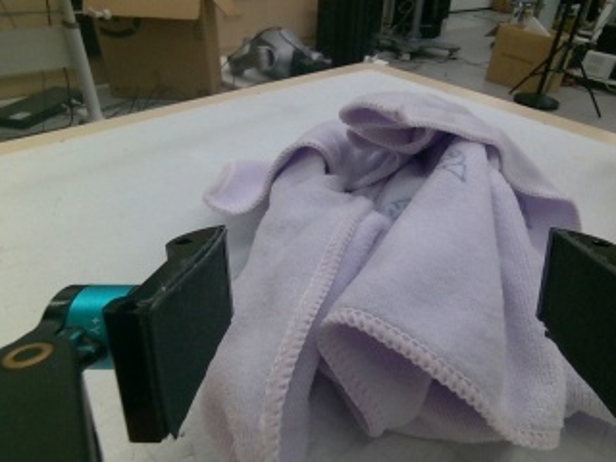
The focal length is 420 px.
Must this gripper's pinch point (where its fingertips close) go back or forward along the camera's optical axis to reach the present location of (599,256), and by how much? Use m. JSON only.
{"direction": "back", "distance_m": 0.034}

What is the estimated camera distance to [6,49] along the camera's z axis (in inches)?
61.34

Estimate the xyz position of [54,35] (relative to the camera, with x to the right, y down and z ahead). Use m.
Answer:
(-0.930, -0.722, 1.608)

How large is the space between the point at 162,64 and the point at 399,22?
2.127 m

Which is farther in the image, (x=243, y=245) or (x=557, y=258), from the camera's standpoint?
(x=243, y=245)

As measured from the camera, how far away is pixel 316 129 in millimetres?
229

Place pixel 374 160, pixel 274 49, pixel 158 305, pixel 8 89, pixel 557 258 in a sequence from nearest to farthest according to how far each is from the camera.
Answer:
pixel 158 305 < pixel 557 258 < pixel 374 160 < pixel 8 89 < pixel 274 49

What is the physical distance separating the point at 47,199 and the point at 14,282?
0.081m

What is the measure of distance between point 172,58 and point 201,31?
0.199 metres

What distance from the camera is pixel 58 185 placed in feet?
0.974

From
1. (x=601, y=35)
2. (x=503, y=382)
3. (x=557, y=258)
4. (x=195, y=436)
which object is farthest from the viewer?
(x=601, y=35)

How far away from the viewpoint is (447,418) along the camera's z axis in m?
0.137

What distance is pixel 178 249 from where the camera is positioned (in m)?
0.085

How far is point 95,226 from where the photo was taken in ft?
0.857

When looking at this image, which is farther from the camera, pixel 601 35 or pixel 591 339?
pixel 601 35

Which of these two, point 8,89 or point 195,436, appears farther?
point 8,89

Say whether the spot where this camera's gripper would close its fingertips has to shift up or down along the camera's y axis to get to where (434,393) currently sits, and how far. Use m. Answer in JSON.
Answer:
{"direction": "down", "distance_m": 0.048}

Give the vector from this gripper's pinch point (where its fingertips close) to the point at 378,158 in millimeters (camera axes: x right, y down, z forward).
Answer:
(18, -45, 111)

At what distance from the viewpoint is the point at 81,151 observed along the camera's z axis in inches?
13.40

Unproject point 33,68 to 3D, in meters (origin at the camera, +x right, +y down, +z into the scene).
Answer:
(-1.017, -0.607, 1.630)

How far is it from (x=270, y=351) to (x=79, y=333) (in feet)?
0.210

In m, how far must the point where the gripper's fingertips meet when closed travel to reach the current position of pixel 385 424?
0.065

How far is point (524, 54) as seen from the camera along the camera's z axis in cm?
247.9

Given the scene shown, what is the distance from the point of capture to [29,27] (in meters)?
1.575

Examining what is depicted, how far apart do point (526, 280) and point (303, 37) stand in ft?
10.318

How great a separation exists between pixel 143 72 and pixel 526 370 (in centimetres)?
230.7

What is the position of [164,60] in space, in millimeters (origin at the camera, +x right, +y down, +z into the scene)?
(-689, -826, 2071)
